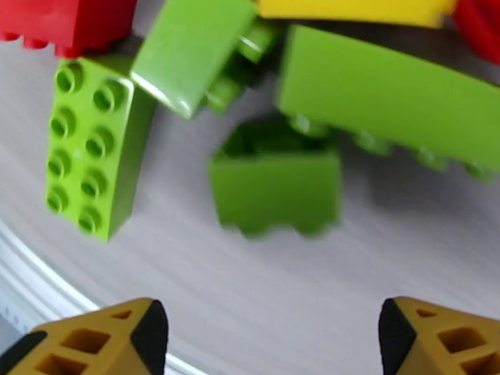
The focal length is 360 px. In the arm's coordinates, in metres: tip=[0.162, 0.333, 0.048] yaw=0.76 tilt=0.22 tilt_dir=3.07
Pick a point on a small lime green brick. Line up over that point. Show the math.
Small lime green brick: pixel (275, 188)
Going straight down, the gripper lands at: (300, 246)
Error right in the picture ≈ -0.004 m
Error up in the picture ≈ 0.038 m
Picture right, in the arm's axes = (cos(yaw), sin(yaw)) = (cos(0.76), sin(0.76)) = (0.725, 0.689)
Picture up, in the arm's axes = (-sin(yaw), cos(yaw)) = (-0.689, 0.725)
Move = error right × picture right + error up × picture up = -0.004 × (0.725, 0.689) + 0.038 × (-0.689, 0.725) = (-0.029, 0.025) m
New position = tip + move = (0.162, 0.333) + (-0.029, 0.025) = (0.133, 0.358) m
Distance to move = √((-0.029)² + 0.025²) = 0.038 m
Lined up before moving (within 0.02 m)? 0.038 ≥ 0.02, so no
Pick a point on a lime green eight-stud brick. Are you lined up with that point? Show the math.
Lime green eight-stud brick: pixel (91, 143)
Going straight down, the gripper lands at: (300, 246)
Error right in the picture ≈ -0.064 m
Error up in the picture ≈ 0.043 m
Picture right, in the arm's axes = (cos(yaw), sin(yaw)) = (cos(0.76), sin(0.76)) = (0.725, 0.689)
Picture up, in the arm's axes = (-sin(yaw), cos(yaw)) = (-0.689, 0.725)
Move = error right × picture right + error up × picture up = -0.064 × (0.725, 0.689) + 0.043 × (-0.689, 0.725) = (-0.076, -0.013) m
New position = tip + move = (0.162, 0.333) + (-0.076, -0.013) = (0.086, 0.320) m
Distance to move = √((-0.076)² + (-0.013)²) = 0.077 m
Lined up (within 0.02 m)? 0.077 ≥ 0.02, so no
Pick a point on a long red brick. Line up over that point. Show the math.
Long red brick: pixel (48, 12)
Going straight down, the gripper lands at: (300, 246)
Error right in the picture ≈ -0.066 m
Error up in the picture ≈ 0.085 m
Picture right, in the arm's axes = (cos(yaw), sin(yaw)) = (cos(0.76), sin(0.76)) = (0.725, 0.689)
Picture up, in the arm's axes = (-sin(yaw), cos(yaw)) = (-0.689, 0.725)
Move = error right × picture right + error up × picture up = -0.066 × (0.725, 0.689) + 0.085 × (-0.689, 0.725) = (-0.106, 0.016) m
New position = tip + move = (0.162, 0.333) + (-0.106, 0.016) = (0.056, 0.349) m
Distance to move = √((-0.106)² + 0.016²) = 0.107 m
Lined up before moving (within 0.02 m)? 0.107 ≥ 0.02, so no
